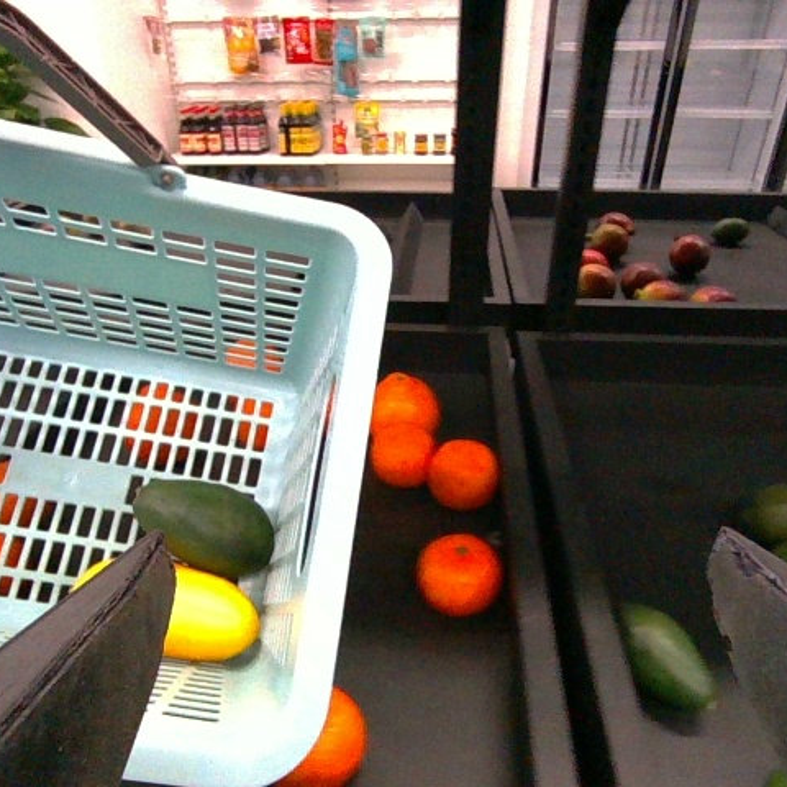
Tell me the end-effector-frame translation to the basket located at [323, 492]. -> left by 1.3 inches, down by 4.9 inches, forward by 6.8 inches
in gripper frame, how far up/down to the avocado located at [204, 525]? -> down by 8.2 inches
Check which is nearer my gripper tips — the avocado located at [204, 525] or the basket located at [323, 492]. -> basket
